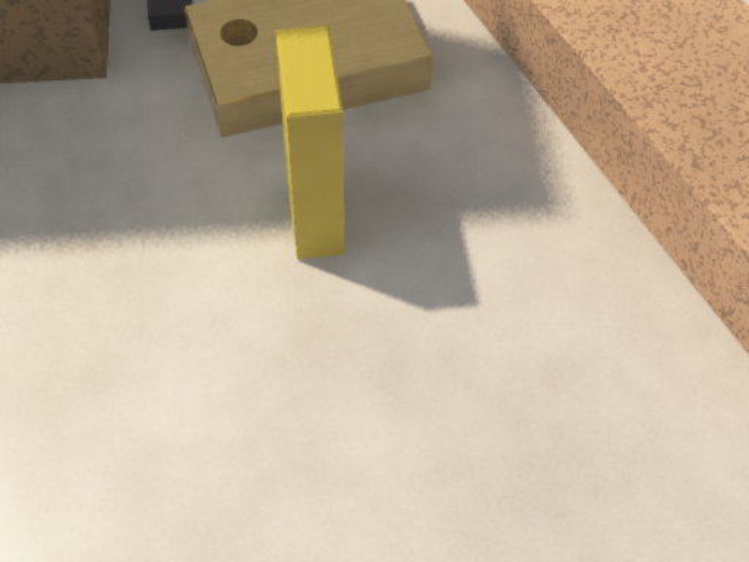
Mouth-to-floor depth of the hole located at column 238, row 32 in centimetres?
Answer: 1
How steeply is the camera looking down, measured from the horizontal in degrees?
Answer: 56
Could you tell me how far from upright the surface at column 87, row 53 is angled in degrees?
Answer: 0
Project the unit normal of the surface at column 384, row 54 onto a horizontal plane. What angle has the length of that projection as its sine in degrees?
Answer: 0
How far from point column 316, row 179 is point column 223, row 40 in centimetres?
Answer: 9
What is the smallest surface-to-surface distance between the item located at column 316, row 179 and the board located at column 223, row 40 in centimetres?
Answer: 2
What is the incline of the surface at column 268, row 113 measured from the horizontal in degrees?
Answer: 90
